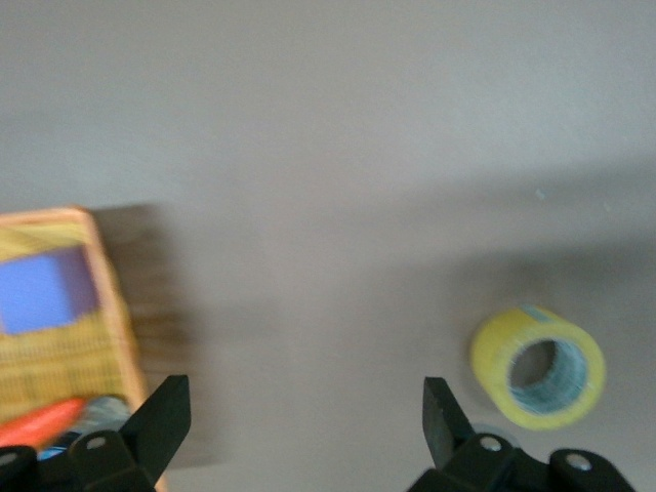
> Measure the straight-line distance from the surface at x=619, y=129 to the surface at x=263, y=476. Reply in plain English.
From the surface at x=619, y=129 to the surface at x=263, y=476 it is 506 millimeters.
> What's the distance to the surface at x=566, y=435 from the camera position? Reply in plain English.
In this image, the depth of the surface at x=566, y=435 is roughly 429 millimeters.
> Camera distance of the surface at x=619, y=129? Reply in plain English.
The surface at x=619, y=129 has a depth from the camera of 375 millimeters.
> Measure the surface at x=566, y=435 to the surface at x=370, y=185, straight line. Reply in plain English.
Measured in 3D, the distance from the surface at x=566, y=435 to the surface at x=370, y=185 is 346 millimeters.
